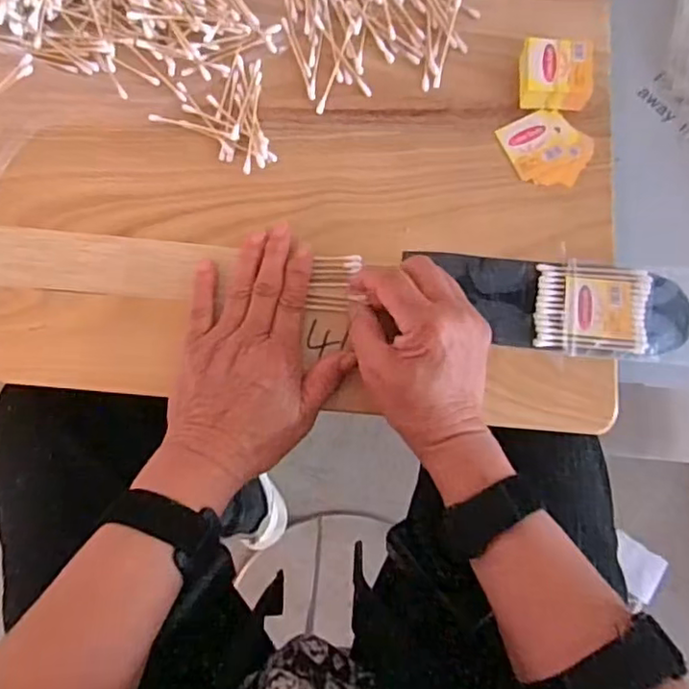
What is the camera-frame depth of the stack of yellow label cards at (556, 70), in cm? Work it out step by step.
Opposite edges: (518, 75), (594, 75)
Real span across the line of sight ≈ 5.5 cm
Span in the image = 594 - 518 = 76 px
Focal length ≈ 610 px
Depth = focal length * real span / span in the image = 610 * 5.5 / 76 = 44.1 cm
